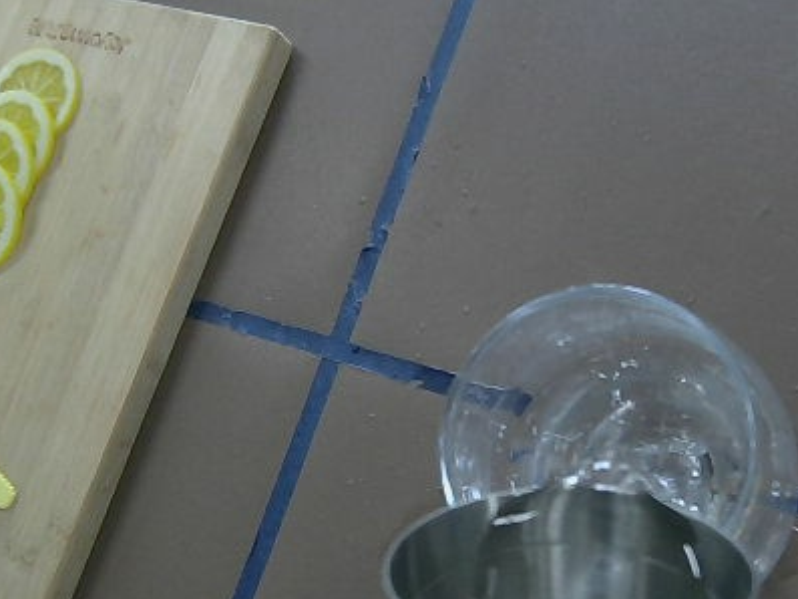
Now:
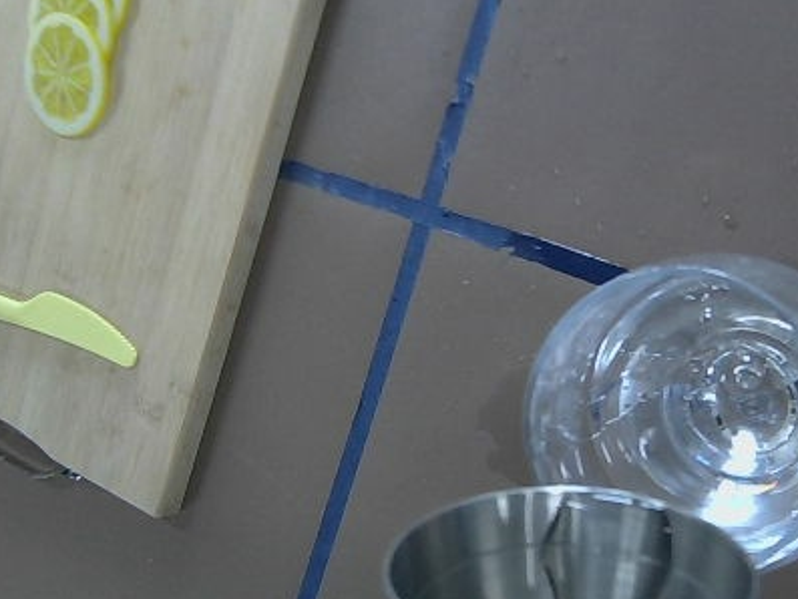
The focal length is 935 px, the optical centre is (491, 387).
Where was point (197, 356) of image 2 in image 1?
[82, 494]
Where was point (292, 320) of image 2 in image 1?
[189, 458]
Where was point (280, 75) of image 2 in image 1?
[198, 218]
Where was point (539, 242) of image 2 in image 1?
[447, 375]
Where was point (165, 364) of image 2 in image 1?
[46, 504]
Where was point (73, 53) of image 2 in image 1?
out of view
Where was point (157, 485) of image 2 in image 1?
out of view
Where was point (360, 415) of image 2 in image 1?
[255, 555]
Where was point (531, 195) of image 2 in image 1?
[441, 331]
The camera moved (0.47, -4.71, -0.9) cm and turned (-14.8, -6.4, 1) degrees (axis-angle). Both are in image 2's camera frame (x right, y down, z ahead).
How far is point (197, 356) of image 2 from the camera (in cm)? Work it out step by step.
In image 1: (82, 494)
Lens distortion: small
Without the rotation = (82, 494) rotated by (14.8, 6.4, -1) degrees = (200, 257)
Parallax in y = 257 − 356 = -99 px
Pixels from centre = 257 − 387 = -130 px
Depth = (focal length × move down − pixels from centre × move ahead) / parallax = (935 × (-4.71) − (-130) × (-0.9)) / (-99) = (-4403.85 − 117) / (-99) = -4520.85 / (-99) = 45.7 cm
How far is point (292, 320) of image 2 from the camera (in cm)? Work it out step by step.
In image 1: (189, 458)
Lens distortion: small
Without the rotation = (189, 458) rotated by (14.8, 6.4, -1) degrees = (297, 220)
Parallax in y = 220 − 320 = -100 px
Pixels from centre = 220 − 387 = -167 px
Depth = (focal length × move down − pixels from centre × move ahead) / parallax = (935 × (-4.71) − (-167) × (-0.9)) / (-100) = (-4403.85 − 150.3) / (-100) = -4554.15 / (-100) = 45.5 cm
